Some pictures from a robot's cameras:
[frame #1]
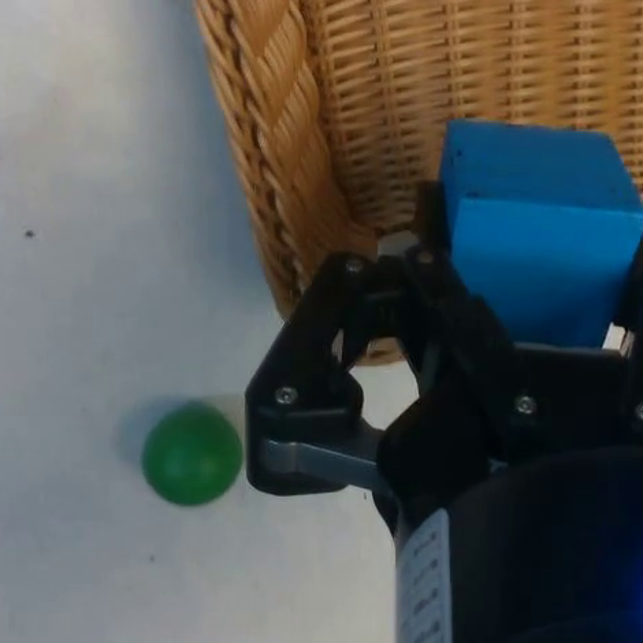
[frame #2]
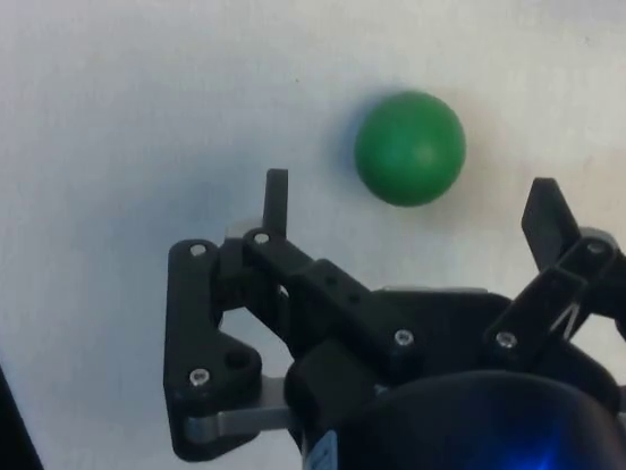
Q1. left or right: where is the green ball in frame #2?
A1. right

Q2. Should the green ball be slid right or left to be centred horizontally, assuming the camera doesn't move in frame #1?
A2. right

